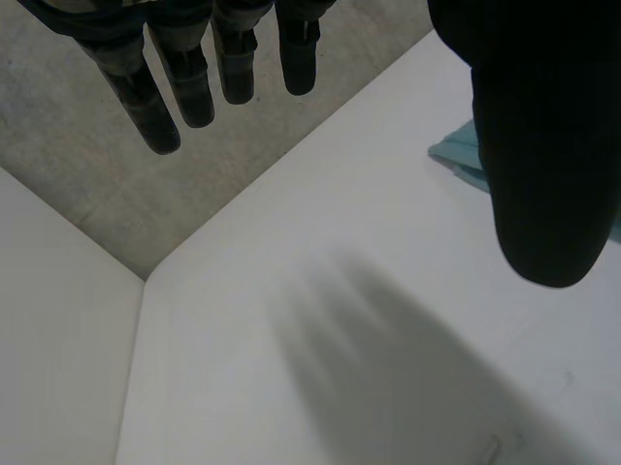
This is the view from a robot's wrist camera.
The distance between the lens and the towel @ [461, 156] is 320 mm.
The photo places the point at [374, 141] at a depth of 468 mm.
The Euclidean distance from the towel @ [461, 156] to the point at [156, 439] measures 351 mm.
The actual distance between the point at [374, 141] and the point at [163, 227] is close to 392 mm.
